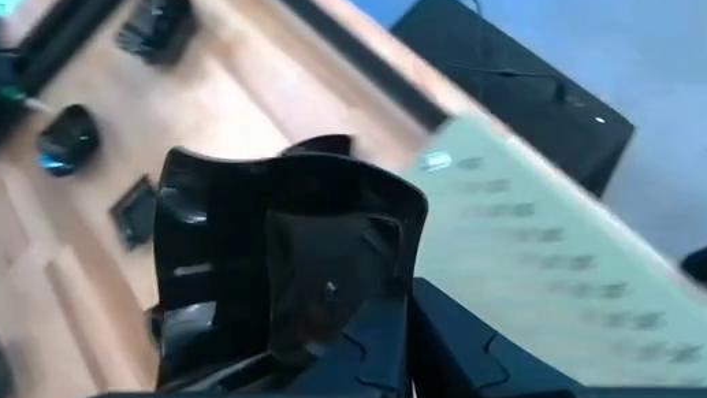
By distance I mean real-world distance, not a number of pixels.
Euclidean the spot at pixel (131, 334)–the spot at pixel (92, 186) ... 0.19 m
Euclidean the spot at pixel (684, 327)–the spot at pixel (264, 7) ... 0.48 m
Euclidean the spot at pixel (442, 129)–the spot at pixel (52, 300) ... 0.46 m
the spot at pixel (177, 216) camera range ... 0.15 m
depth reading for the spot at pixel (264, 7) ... 0.50 m
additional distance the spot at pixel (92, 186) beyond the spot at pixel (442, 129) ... 0.15 m
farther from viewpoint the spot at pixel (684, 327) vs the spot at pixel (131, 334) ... The spot at pixel (131, 334)
